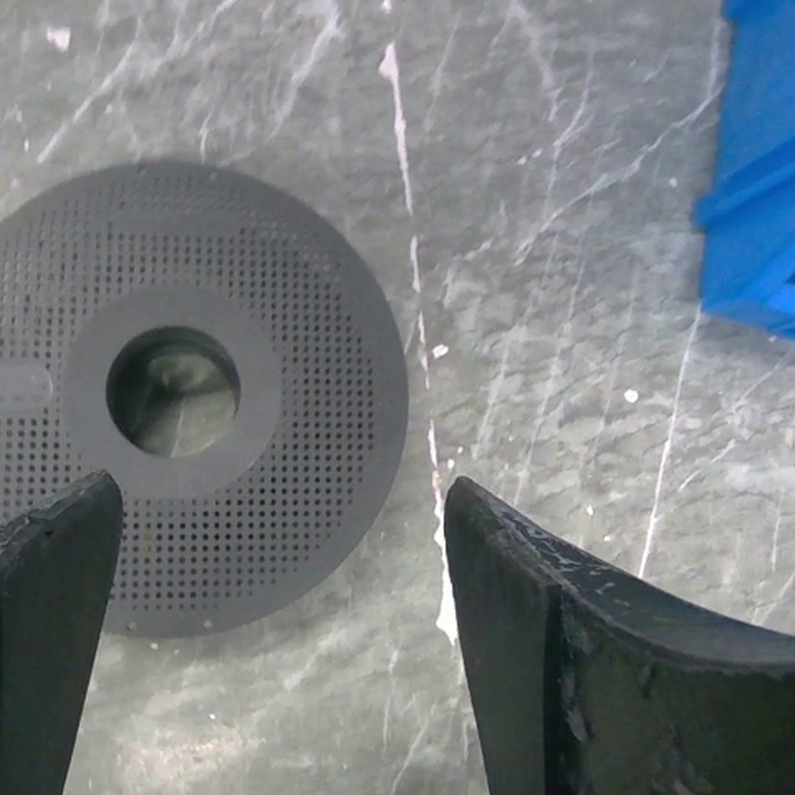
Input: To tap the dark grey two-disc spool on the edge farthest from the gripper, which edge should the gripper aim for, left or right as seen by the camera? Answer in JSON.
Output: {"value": "left"}
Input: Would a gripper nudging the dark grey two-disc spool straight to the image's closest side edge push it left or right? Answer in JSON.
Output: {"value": "left"}
